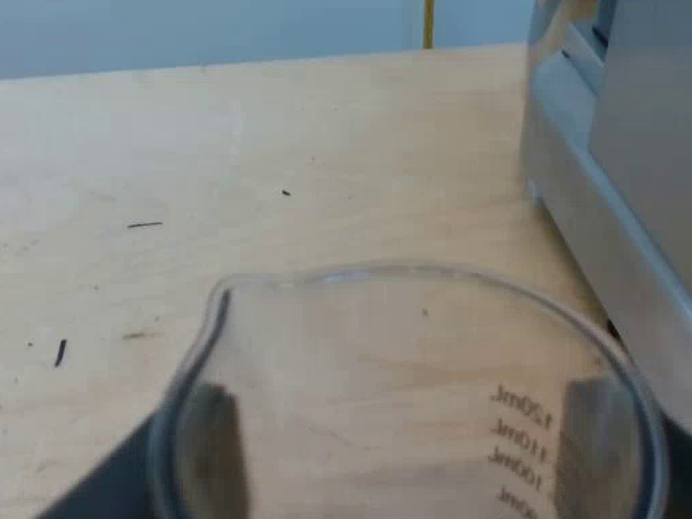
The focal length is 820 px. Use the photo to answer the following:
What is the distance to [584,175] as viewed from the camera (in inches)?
9.67

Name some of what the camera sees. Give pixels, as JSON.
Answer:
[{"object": "clear measuring glass", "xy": [521, 446]}]

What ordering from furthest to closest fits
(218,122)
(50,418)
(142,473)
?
(218,122)
(50,418)
(142,473)

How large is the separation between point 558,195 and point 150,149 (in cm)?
18.0

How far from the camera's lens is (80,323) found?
269mm

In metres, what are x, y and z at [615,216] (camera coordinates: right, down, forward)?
(0.075, -0.012, 0.225)

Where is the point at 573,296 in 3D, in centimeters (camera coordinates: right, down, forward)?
(7.5, 1.2, 26.8)

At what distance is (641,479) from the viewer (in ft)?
0.294

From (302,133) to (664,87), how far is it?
192mm

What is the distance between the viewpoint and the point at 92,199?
328mm

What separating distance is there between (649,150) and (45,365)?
18.5 cm

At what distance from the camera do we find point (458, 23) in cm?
87.8

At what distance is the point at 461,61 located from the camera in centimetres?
41.6

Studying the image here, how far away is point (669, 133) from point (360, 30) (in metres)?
0.709

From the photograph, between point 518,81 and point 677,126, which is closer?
point 677,126

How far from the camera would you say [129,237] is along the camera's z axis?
0.307m

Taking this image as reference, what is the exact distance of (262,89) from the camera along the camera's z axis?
40.0 centimetres

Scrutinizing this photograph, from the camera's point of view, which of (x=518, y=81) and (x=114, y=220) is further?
(x=518, y=81)
